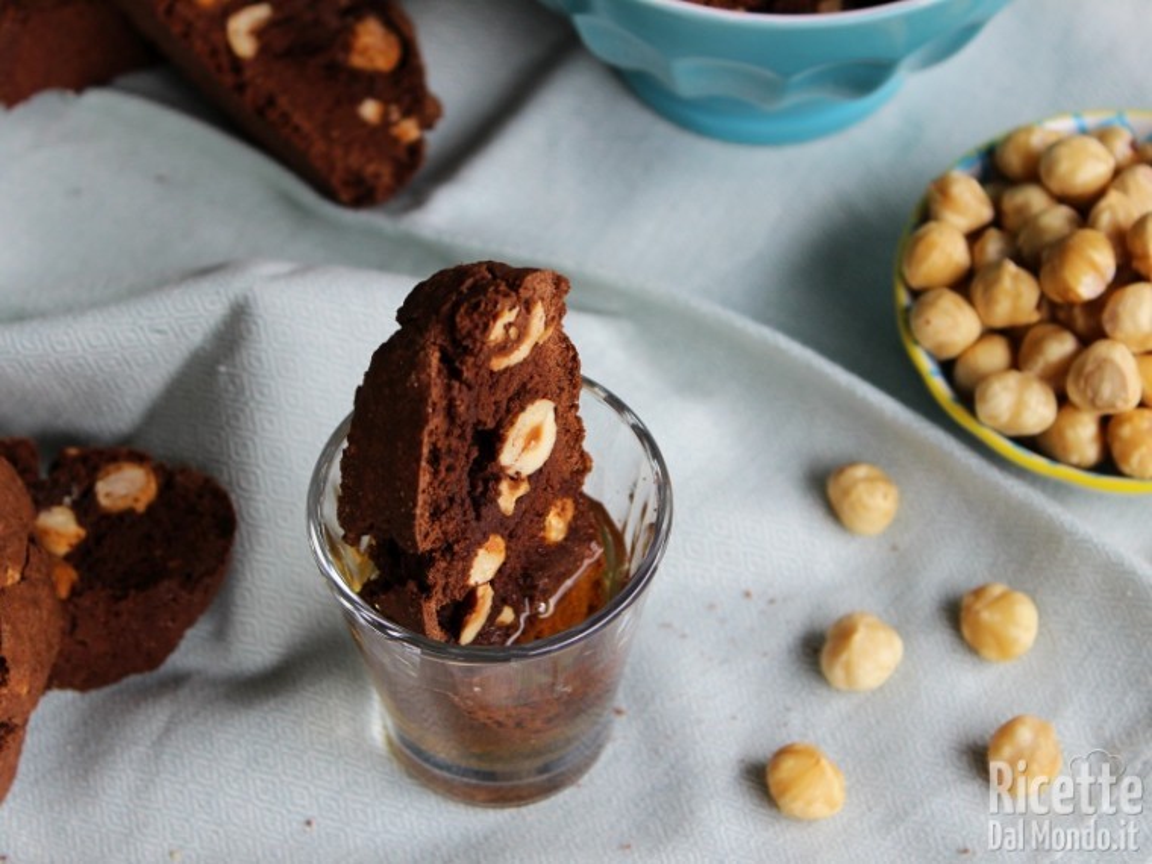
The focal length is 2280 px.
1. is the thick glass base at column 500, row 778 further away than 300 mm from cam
Yes.
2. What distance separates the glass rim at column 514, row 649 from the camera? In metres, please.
Close to 0.336 m.
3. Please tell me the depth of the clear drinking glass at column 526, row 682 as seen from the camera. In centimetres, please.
Estimated at 35.3 cm.
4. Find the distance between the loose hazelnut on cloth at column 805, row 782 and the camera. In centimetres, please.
Close to 38.1 cm.
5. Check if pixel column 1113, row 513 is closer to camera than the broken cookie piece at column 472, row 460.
No.
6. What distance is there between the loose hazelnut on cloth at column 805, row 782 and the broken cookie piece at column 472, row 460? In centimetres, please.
Roughly 9.4 cm.
